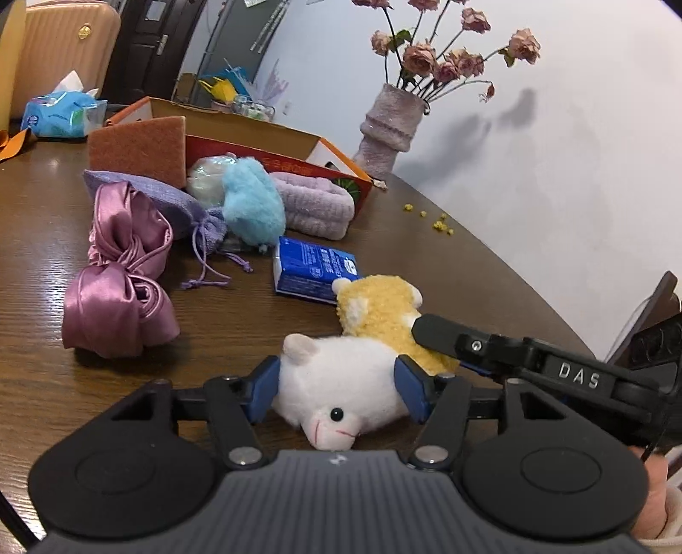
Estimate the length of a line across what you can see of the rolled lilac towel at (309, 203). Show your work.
True size ≈ 6.5 cm
Edges: (304, 233), (315, 177)
Apparent size = √((315 − 304)² + (233 − 177)²) = 57 px
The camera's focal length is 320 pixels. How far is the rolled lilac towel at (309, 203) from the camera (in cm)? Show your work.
Depth = focal length × true size / apparent size = 320 × 6.5 / 57 = 36.5 cm
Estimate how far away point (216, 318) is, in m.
0.202
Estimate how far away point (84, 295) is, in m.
0.113
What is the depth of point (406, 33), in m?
0.502
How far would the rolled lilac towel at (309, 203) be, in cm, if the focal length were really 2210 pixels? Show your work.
Depth = focal length × true size / apparent size = 2210 × 6.5 / 57 = 252.0 cm
